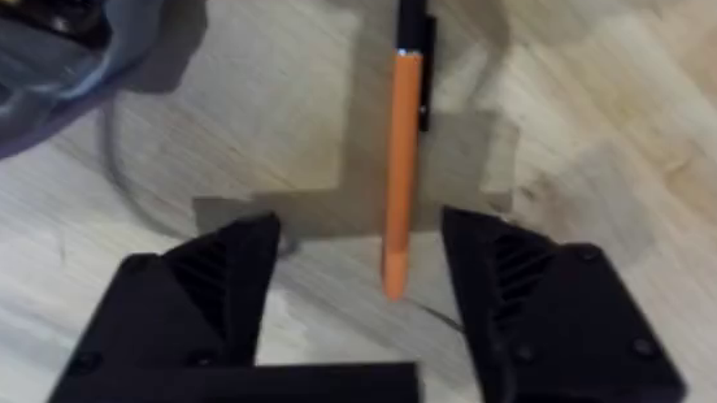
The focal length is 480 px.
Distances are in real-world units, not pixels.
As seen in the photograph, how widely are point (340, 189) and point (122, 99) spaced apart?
0.09 metres

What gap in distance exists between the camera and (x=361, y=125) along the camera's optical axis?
7.45 inches

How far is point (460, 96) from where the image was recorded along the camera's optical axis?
0.19m

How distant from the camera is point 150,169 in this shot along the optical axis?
0.19m

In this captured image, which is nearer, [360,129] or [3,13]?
[3,13]

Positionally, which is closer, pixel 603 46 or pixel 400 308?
pixel 603 46

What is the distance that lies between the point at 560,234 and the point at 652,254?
0.05 metres

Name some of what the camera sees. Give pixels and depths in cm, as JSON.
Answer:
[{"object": "table", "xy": [611, 103], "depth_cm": 19.2}]

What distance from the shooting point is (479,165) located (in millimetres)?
201

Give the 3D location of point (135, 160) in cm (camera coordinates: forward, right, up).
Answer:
(19.1, -9.0, 1.7)

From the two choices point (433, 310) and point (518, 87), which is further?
point (433, 310)

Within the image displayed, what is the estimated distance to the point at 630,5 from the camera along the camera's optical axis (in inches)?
6.87

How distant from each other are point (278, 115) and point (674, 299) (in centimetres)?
21.6

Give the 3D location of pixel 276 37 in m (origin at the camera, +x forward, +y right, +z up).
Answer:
(0.172, -0.030, 0.060)

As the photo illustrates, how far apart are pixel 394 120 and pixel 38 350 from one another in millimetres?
206

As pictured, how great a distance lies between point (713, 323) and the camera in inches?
9.89

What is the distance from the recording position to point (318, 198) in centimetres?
20.3

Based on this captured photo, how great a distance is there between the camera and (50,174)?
191mm
